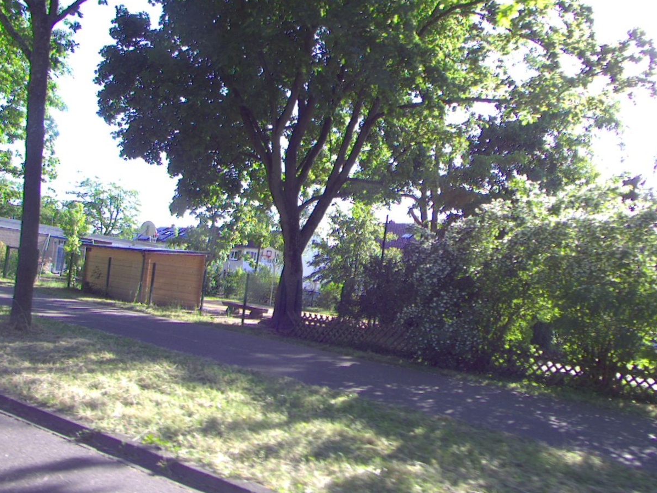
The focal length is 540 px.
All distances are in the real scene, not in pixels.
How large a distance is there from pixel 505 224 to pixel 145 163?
11182 millimetres

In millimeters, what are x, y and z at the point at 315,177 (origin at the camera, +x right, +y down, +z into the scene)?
(-580, -2903, 24151)

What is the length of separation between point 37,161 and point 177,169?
8.26m

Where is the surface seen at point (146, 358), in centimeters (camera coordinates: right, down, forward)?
(-279, 165, 813)

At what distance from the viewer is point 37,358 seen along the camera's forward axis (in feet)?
23.4

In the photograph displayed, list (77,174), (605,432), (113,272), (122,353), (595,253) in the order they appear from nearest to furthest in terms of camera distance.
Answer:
(605,432)
(122,353)
(595,253)
(113,272)
(77,174)

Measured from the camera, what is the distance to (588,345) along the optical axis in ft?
32.6

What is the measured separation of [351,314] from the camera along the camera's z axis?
15339 mm

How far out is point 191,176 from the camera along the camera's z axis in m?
18.4

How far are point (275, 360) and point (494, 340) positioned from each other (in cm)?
553

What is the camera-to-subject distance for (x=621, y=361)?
10871mm

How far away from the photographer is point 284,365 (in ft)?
30.9

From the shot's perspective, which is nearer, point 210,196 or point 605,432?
point 605,432

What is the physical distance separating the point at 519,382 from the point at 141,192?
76.4 m

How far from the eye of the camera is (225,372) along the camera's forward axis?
26.0 feet

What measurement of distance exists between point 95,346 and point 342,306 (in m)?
8.37

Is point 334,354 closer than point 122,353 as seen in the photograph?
No

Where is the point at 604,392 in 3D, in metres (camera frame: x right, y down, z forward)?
(5.45, 2.79, 10.66)

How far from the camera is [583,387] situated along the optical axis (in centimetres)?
1090

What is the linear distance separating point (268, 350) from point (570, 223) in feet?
21.0

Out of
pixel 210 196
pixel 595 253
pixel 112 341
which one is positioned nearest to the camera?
pixel 112 341

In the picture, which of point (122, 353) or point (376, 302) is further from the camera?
point (376, 302)

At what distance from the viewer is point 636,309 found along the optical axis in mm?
9882
